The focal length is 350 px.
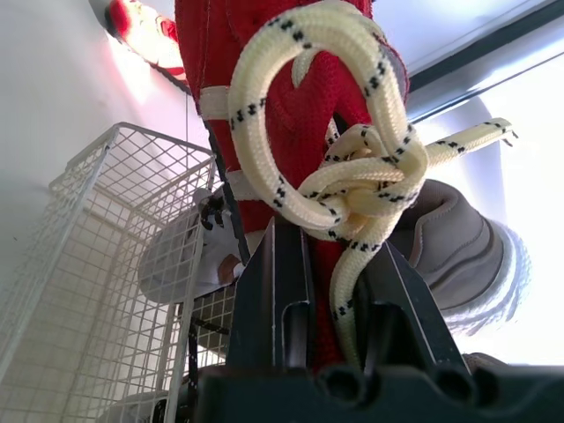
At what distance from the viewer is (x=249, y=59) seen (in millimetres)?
57

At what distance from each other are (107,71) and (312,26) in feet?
1.51

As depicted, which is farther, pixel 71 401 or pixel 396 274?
pixel 71 401

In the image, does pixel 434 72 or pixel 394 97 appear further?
pixel 434 72

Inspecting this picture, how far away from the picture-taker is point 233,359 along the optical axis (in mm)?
60

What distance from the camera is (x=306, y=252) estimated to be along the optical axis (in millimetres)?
68

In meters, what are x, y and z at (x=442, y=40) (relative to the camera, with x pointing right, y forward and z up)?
(0.366, 0.785, 0.382)

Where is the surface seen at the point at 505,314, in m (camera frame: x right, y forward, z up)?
(0.139, 0.213, -0.066)

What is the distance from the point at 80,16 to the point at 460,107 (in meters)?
0.77

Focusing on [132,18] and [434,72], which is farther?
[434,72]

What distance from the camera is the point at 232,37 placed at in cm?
9.0

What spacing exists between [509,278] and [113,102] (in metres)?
0.44

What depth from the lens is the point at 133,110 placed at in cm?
44.3

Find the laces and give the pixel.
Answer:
(352, 168)

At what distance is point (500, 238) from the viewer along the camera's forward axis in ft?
0.70

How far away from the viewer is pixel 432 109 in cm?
82.8

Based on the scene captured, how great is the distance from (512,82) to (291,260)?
89.5cm

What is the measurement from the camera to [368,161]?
6.0 centimetres
